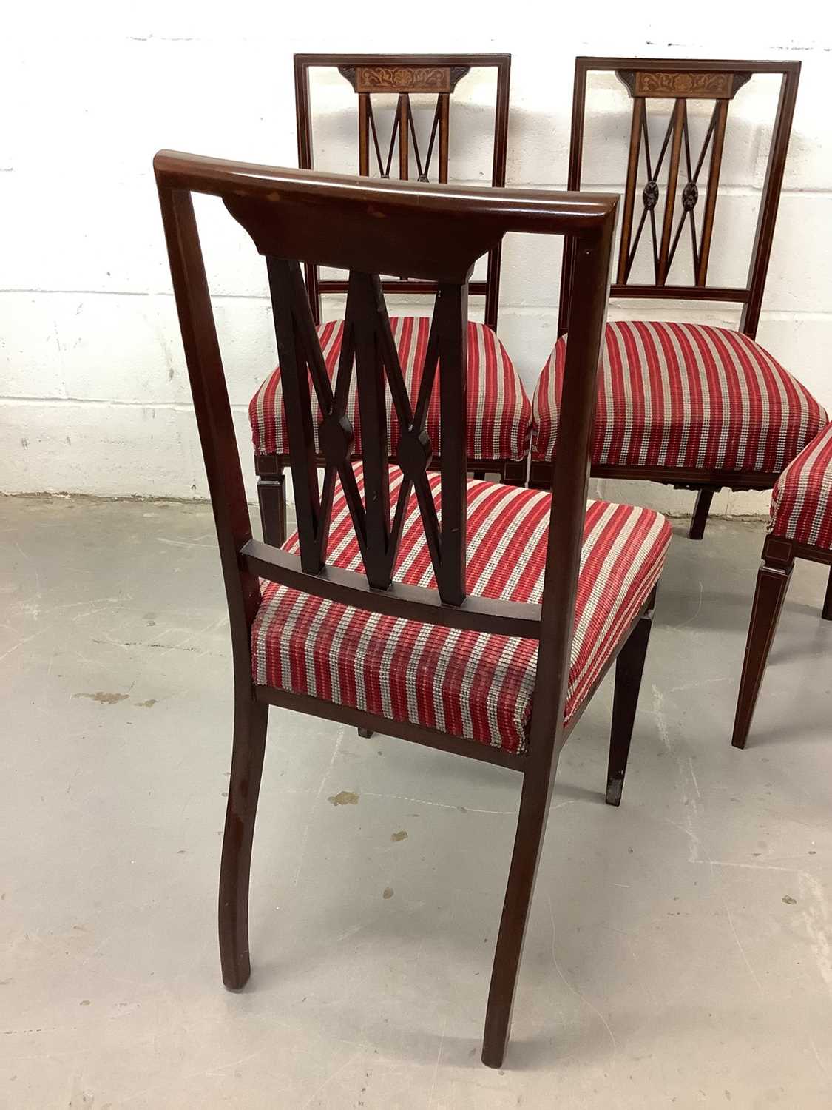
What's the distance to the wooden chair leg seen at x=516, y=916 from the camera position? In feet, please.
5 feet.

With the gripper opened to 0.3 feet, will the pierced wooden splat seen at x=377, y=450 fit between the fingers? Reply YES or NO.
NO.

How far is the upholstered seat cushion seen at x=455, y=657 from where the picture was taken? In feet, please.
5 feet.

